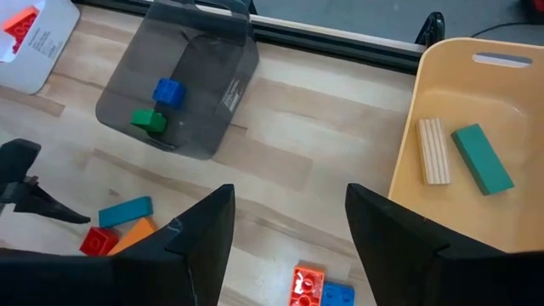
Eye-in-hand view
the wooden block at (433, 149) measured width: 1.1 inches
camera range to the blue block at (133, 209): 14.2 inches
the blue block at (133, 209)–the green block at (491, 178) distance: 16.4 inches
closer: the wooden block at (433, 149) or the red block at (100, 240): the wooden block
